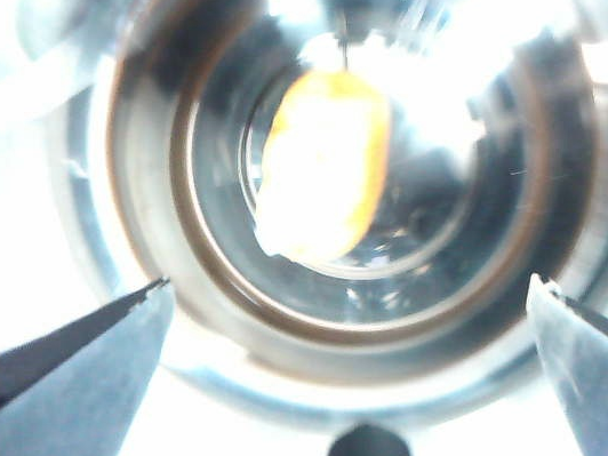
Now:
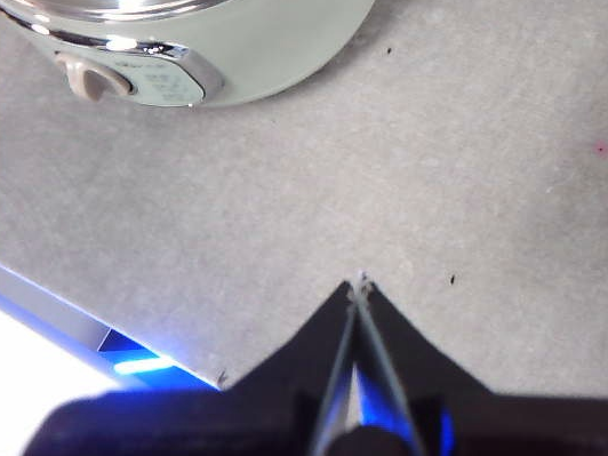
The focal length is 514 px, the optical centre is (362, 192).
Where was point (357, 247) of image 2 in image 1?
out of view
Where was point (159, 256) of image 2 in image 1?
out of view
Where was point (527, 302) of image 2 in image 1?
out of view
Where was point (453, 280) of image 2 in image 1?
out of view
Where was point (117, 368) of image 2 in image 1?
out of view
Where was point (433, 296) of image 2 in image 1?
out of view
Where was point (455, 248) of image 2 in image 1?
out of view
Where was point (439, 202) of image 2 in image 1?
out of view
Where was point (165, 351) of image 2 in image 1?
out of view
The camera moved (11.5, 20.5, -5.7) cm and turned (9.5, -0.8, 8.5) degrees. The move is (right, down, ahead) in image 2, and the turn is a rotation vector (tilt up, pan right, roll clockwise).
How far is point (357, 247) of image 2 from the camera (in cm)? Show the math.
Same point in image 1: out of view, so can't triangulate
Estimated depth: about 35.0 cm
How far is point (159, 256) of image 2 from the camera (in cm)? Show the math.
Same point in image 1: out of view, so can't triangulate
Estimated depth: about 35.5 cm
